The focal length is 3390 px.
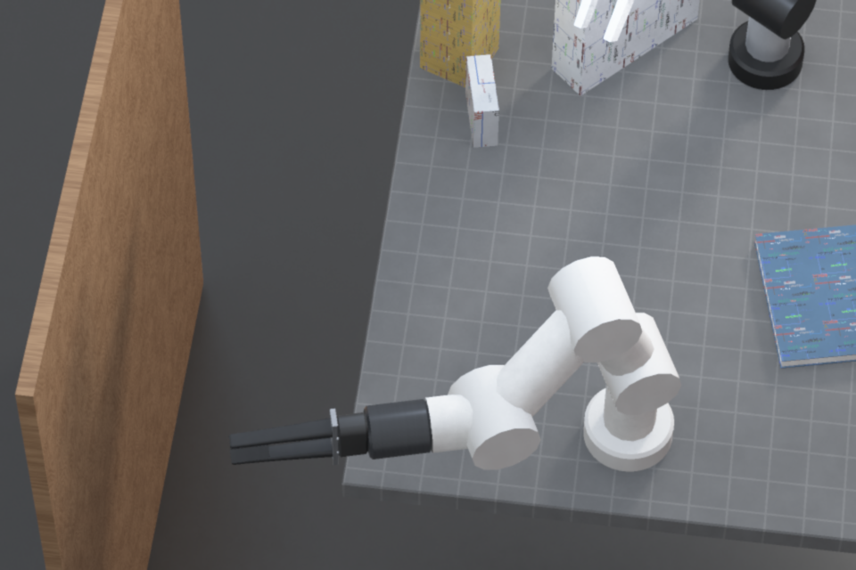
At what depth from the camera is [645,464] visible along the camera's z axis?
3.799 meters

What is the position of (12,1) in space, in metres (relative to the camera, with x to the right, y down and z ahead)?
(-0.653, -0.446, 5.321)

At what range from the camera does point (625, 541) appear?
477.8cm

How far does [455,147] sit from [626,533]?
0.920 meters

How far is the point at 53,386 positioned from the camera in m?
3.828

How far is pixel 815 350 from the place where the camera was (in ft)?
12.749

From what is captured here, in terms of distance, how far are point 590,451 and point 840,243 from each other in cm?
41.2

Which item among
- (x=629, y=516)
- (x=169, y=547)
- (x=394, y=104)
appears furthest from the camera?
(x=394, y=104)

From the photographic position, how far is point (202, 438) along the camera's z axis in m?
4.869

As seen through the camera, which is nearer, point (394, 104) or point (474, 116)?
point (474, 116)

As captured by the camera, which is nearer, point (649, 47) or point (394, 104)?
point (649, 47)

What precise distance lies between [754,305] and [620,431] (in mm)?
269

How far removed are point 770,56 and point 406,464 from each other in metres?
0.704

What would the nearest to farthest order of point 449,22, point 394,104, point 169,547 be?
1. point 449,22
2. point 169,547
3. point 394,104

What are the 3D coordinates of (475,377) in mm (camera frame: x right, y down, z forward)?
(51, 98, 3598)

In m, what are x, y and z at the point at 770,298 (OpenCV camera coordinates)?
(0.397, 0.016, 3.926)

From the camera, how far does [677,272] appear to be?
156.06 inches

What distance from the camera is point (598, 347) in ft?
11.744

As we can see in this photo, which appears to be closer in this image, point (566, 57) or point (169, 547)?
point (566, 57)

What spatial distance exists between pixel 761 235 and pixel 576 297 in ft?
1.565

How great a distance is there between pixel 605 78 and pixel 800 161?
260 mm

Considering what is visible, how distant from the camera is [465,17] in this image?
4005 millimetres

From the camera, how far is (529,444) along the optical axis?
3599mm
